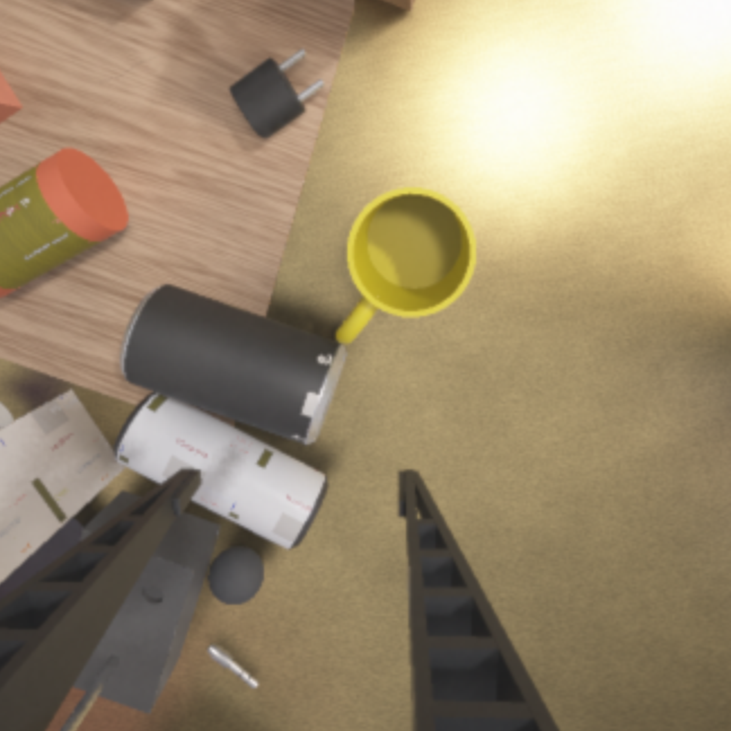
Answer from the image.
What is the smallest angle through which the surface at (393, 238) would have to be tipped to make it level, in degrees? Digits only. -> 0
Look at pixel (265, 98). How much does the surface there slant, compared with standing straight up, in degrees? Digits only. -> 89
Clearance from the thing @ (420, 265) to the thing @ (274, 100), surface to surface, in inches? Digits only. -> 2.6
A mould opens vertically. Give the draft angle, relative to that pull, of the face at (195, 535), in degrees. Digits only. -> 0
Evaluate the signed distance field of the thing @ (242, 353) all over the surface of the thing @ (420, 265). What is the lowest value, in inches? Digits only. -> 0.2
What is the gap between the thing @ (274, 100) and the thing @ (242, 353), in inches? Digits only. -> 4.0
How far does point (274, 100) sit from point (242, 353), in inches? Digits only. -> 5.6
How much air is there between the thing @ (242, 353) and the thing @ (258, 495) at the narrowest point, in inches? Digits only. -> 0.3
